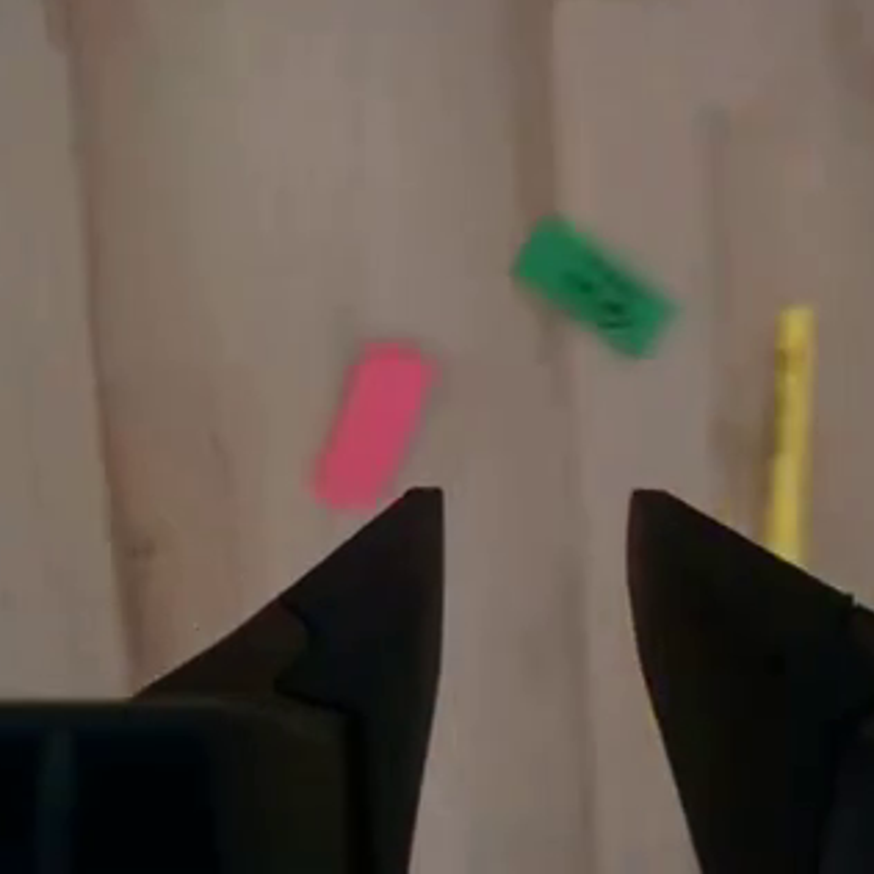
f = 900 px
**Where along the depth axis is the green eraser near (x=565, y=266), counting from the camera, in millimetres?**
269 millimetres

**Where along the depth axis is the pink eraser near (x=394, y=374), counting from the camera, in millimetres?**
259 millimetres

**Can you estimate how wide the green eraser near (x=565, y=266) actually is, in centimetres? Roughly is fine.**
2 centimetres

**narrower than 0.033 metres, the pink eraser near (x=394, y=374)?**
Yes

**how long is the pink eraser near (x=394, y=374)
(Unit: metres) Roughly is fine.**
0.05 metres

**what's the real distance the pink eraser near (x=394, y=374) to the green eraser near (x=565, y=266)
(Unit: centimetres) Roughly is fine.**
6 centimetres

